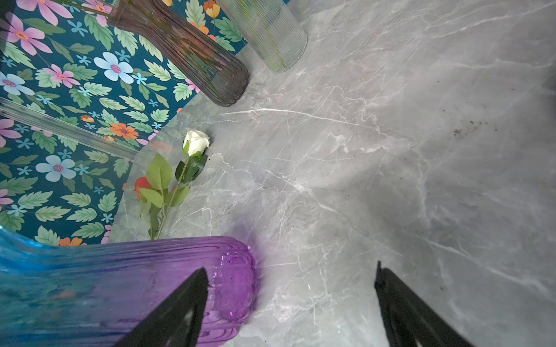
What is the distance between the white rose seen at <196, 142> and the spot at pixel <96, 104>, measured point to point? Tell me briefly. Around 20.8 in.
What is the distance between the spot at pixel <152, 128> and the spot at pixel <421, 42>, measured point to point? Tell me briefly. Around 33.6 in.
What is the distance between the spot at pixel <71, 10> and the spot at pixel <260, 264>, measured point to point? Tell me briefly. Around 26.8 in.
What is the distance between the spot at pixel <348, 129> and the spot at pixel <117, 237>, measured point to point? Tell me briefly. Around 28.9 in.
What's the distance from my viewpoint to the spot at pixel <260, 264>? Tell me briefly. I'd say 9.5 in.
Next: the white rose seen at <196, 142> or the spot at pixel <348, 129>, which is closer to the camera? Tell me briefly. Closer: the spot at pixel <348, 129>
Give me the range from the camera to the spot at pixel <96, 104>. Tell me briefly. I'd estimate 25.2 in.
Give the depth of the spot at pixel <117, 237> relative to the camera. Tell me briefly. The depth is 23.1 in.
